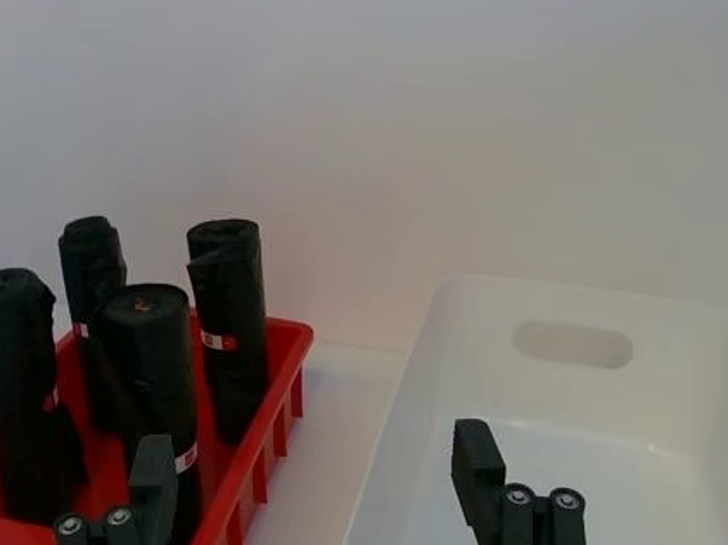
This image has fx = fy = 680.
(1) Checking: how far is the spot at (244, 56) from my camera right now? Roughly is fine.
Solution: 21 in.
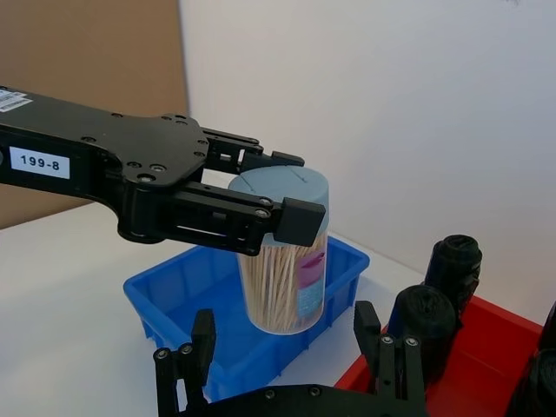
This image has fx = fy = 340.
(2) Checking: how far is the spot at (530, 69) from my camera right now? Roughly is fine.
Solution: 14 in.
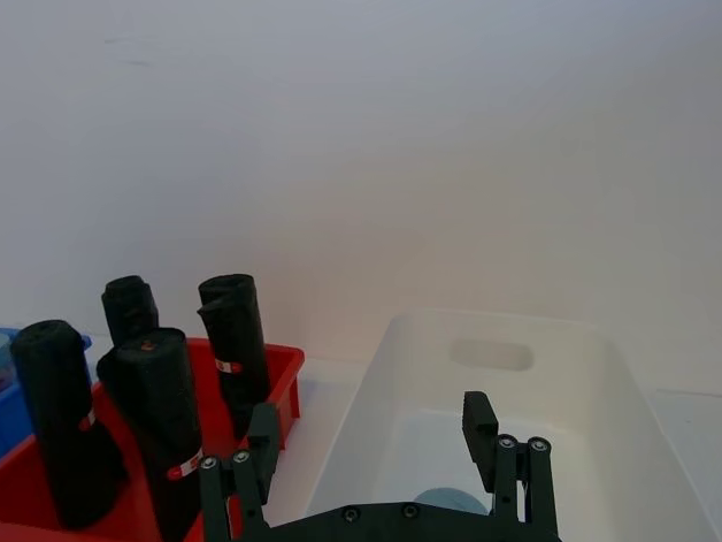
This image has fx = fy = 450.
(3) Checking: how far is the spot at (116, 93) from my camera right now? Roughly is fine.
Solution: 20 in.
